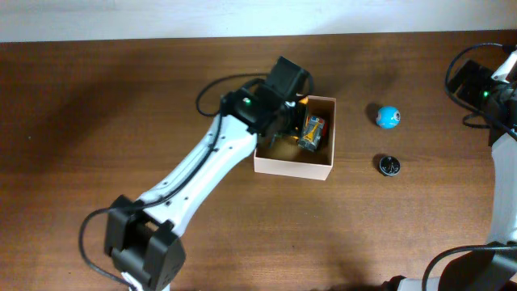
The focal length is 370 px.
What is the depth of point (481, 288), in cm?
42.7
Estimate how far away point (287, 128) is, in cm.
70.3
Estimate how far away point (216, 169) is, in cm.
48.2
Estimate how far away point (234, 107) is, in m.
0.53
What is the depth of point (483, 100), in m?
0.65
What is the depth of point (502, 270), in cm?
40.7
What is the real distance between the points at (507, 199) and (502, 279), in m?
0.10
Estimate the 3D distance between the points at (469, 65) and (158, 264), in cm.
63.4
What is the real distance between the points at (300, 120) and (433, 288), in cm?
35.1
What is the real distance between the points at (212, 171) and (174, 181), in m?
0.05
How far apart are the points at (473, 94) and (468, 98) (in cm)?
1.0
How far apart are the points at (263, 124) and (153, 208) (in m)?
0.19
